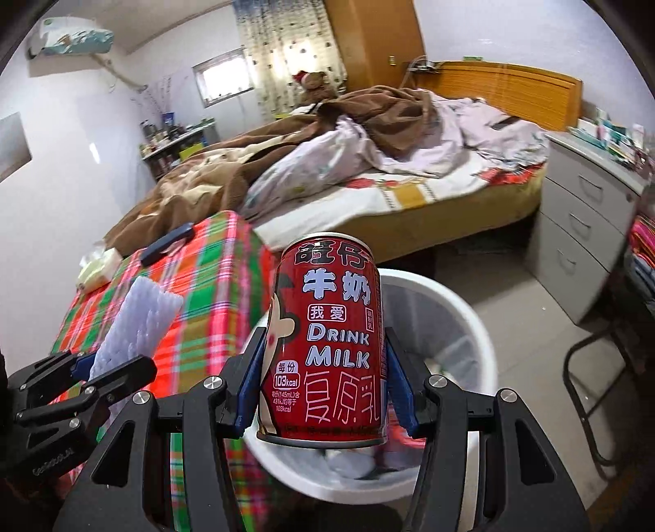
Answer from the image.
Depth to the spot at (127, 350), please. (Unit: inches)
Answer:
Looks like 4.4 in.
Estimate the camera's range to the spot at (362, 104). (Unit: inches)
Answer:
Looks like 31.0 in.
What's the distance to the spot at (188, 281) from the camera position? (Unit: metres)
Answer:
0.371 m from the camera.
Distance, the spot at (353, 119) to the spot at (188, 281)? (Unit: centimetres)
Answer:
Roughly 78.1 cm in a straight line.
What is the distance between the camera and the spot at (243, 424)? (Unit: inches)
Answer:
It's about 2.6 in away.
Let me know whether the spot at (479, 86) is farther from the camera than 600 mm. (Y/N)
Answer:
Y.
